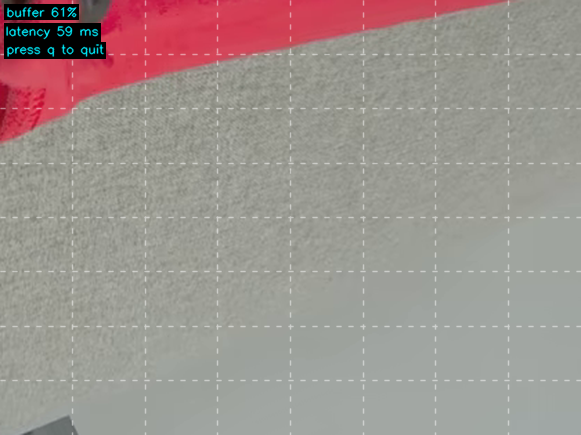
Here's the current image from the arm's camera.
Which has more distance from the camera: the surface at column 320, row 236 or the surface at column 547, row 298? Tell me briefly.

The surface at column 547, row 298, I'd say.

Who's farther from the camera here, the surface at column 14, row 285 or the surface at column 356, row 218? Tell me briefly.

The surface at column 356, row 218 is further.

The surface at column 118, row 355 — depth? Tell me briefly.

12.1 inches or so.

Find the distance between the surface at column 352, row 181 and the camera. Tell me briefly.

I'd say 12.5 inches.

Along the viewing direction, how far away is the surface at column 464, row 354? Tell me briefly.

About 31.8 inches from the camera.

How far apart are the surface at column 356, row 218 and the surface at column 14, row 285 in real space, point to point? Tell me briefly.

Around 7.3 inches.

